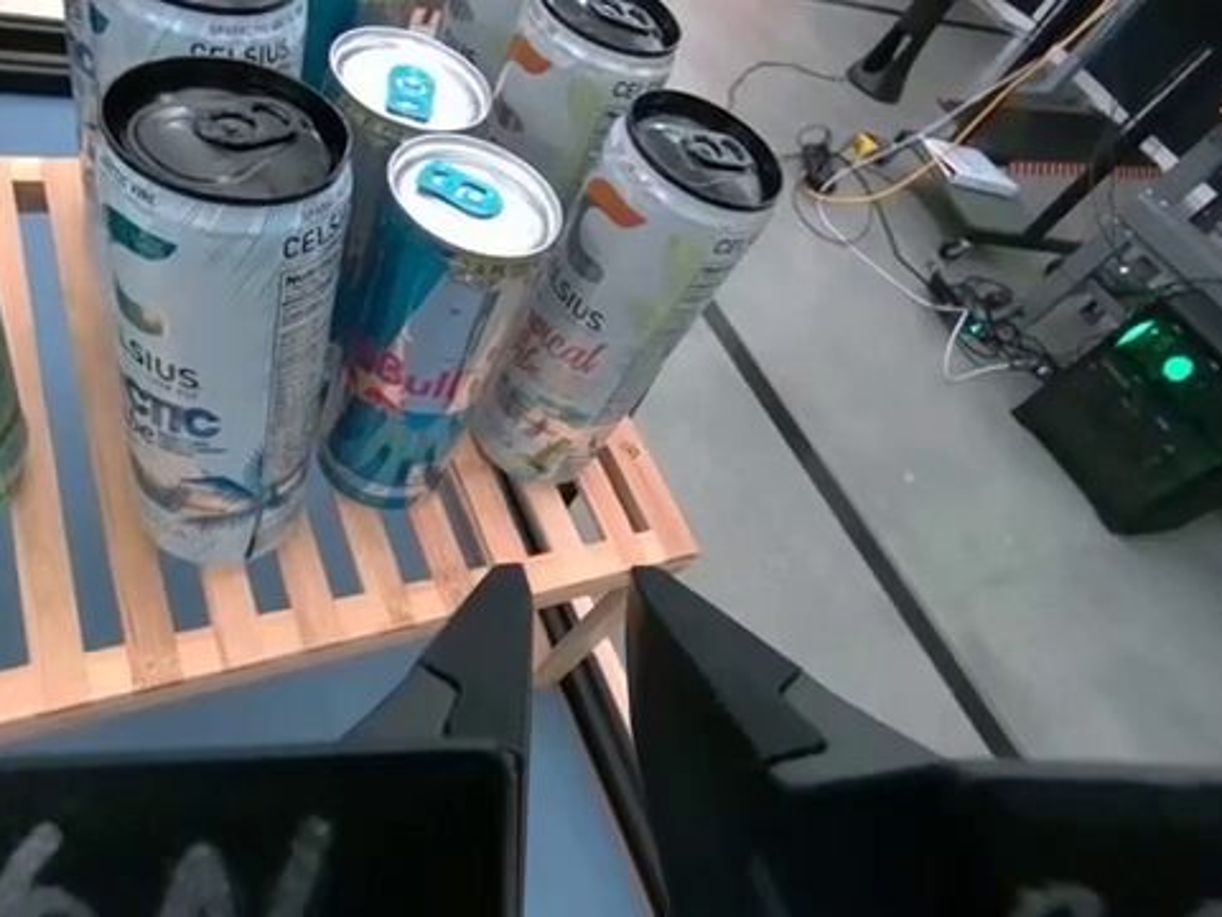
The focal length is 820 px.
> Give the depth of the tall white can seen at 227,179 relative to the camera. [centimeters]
Estimated at 17.6 centimeters.
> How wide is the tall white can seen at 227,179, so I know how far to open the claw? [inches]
It measures about 2.0 inches.
